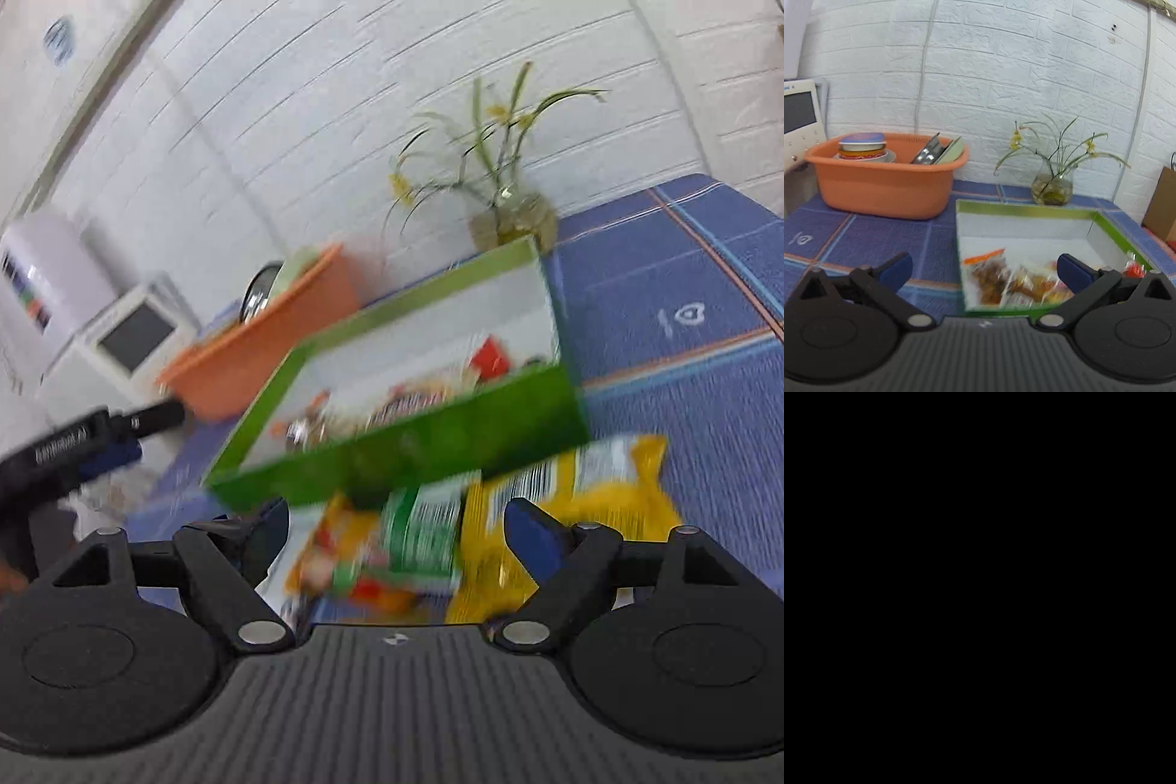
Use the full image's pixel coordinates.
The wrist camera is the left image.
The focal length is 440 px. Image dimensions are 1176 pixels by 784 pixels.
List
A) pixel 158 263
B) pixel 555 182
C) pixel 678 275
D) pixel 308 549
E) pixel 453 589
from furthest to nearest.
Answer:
pixel 158 263 → pixel 555 182 → pixel 678 275 → pixel 308 549 → pixel 453 589

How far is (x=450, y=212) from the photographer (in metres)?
0.615

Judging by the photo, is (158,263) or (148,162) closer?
(148,162)

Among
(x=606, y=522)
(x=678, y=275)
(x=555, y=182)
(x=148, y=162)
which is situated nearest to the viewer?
(x=606, y=522)

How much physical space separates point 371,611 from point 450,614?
0.064 m

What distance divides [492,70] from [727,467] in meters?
0.548

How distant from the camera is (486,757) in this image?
0.113 ft

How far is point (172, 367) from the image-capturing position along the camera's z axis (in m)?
0.670

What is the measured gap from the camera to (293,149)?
0.609m

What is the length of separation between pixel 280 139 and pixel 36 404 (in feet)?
3.042

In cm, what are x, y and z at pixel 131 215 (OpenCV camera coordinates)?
(-53.2, -35.7, 75.4)

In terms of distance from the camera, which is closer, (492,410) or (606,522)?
(606,522)

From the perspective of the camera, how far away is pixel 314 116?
0.570 meters

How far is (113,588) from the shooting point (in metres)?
0.059

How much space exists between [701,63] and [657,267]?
36.1 centimetres

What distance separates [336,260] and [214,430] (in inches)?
12.67

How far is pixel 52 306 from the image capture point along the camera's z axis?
669mm

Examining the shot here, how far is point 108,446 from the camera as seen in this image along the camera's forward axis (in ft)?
0.681

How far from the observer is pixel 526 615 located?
2.37 inches

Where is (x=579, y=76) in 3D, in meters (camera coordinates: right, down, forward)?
(0.241, -0.408, 0.439)

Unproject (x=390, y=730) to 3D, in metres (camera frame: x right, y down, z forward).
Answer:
(0.000, 0.037, 0.039)

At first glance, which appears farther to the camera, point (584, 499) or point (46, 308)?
point (46, 308)

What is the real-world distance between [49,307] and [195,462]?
0.464 m
